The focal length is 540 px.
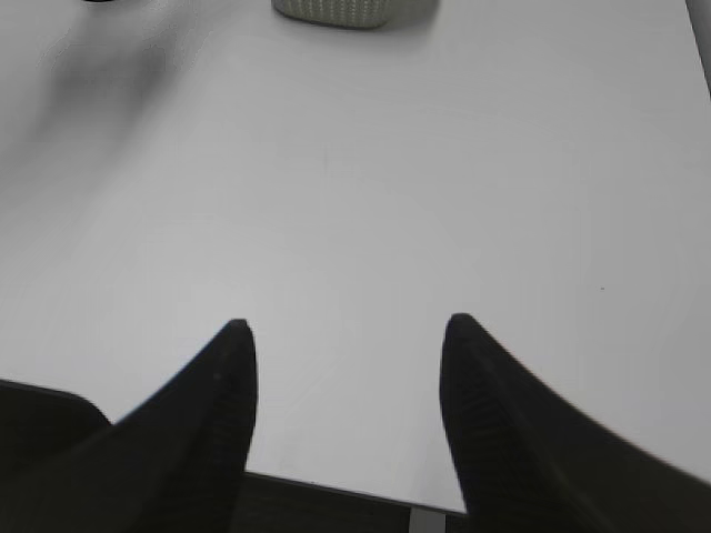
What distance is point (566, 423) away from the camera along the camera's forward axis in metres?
0.078

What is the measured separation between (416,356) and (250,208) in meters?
0.158

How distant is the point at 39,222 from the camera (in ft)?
1.237

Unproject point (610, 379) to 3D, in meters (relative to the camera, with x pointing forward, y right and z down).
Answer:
(0.339, 0.156, 0.082)

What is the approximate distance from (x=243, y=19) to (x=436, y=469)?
41.5cm

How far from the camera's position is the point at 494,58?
1.621 ft

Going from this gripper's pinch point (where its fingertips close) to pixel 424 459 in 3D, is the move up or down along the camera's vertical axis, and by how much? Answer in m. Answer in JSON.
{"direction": "down", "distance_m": 0.094}

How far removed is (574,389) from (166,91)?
1.241 ft

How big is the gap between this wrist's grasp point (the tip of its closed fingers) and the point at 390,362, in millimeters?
221

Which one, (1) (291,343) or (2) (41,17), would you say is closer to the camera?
(1) (291,343)

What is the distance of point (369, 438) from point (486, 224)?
17.4 cm

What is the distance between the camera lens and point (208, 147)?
0.421 m

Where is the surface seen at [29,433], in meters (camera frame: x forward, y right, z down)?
(0.303, -0.181, 0.103)

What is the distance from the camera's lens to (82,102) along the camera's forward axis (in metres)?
0.439

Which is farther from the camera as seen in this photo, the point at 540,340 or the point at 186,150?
the point at 186,150

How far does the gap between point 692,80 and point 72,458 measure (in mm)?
565

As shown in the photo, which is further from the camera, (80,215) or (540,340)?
(80,215)

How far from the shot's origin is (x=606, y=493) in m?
0.061

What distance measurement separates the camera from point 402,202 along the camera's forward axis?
403mm

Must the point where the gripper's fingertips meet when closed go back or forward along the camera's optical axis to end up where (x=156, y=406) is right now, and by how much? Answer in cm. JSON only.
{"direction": "back", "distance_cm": 3.8}

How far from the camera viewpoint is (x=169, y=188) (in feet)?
1.307

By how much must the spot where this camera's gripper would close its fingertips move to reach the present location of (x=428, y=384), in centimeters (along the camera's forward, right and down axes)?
(20.9, 4.4, 5.8)

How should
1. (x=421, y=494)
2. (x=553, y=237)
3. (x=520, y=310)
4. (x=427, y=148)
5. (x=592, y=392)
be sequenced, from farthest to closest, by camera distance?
(x=427, y=148) > (x=553, y=237) > (x=520, y=310) > (x=592, y=392) > (x=421, y=494)

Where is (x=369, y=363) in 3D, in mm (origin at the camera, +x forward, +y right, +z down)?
(335, 7, 72)

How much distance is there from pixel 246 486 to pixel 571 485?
0.878ft

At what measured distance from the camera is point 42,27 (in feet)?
1.587

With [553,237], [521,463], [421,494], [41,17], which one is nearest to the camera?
[521,463]
